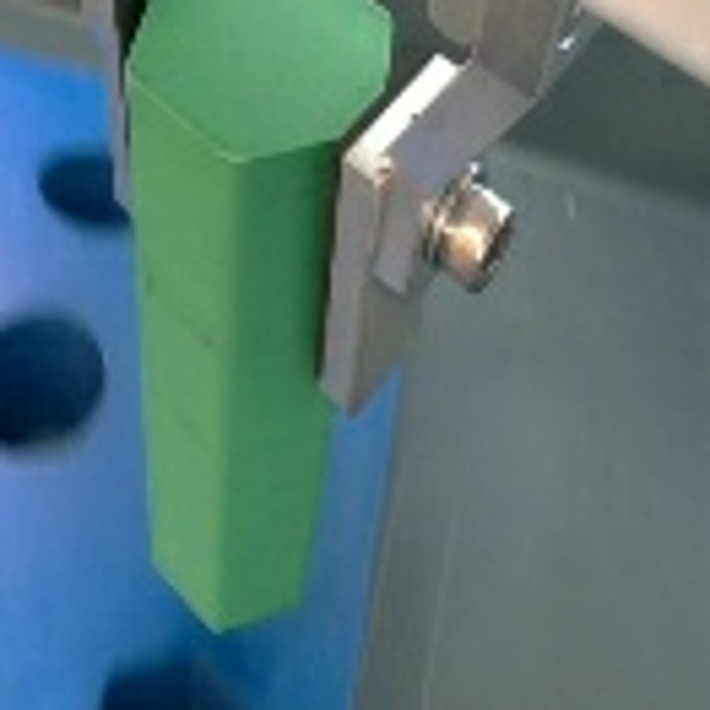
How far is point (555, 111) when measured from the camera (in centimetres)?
39.8

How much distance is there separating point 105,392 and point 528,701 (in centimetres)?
15.4

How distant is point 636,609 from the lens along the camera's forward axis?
303 millimetres

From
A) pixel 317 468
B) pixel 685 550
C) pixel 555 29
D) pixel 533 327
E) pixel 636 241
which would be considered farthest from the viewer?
pixel 636 241

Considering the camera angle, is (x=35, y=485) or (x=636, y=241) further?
(x=636, y=241)

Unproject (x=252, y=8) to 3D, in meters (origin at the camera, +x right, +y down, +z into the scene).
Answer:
(-0.015, -0.038, 0.126)

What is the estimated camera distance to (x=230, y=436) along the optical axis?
0.14 metres

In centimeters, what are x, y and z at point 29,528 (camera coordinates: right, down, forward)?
(-9.0, 3.6, 22.2)

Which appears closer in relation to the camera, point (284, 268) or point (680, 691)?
point (284, 268)

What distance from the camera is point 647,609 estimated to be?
0.998ft

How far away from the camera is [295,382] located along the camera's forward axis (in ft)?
0.46

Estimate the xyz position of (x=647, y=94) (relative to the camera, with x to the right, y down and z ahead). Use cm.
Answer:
(12.0, -8.1, 38.6)

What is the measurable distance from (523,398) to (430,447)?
0.141 ft

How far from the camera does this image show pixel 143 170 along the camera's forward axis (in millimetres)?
122

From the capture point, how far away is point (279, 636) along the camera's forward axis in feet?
0.73

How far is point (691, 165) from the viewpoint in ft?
1.31

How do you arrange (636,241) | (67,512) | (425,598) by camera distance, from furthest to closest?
1. (636,241)
2. (425,598)
3. (67,512)

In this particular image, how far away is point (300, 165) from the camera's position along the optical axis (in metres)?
0.11

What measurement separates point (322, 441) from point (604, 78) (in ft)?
0.90

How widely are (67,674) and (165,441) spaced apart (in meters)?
0.08

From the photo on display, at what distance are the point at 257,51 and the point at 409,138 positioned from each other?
0.03 m

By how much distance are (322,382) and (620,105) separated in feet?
0.95

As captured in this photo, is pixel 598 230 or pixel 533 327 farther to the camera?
pixel 598 230
